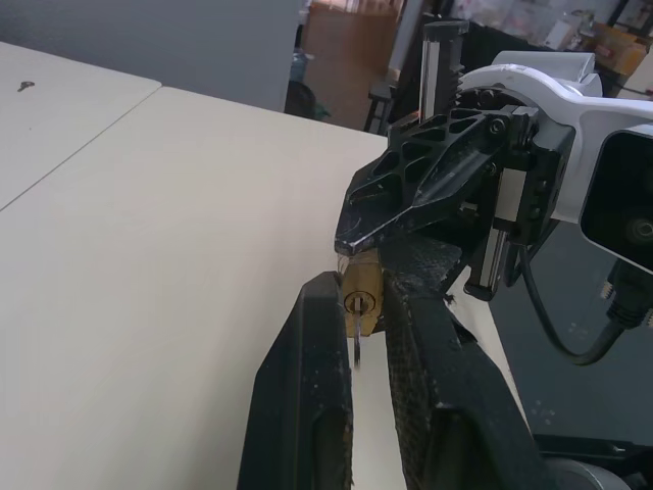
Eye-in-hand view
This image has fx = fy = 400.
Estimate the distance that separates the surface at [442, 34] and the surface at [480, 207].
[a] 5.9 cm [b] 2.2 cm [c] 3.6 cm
a
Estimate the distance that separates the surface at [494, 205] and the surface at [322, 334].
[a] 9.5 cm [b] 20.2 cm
a
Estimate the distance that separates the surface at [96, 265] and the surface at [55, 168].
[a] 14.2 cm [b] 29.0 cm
a
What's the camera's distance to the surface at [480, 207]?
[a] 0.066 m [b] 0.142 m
b
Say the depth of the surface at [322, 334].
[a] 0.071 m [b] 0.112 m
a
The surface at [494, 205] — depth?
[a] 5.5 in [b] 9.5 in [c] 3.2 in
a
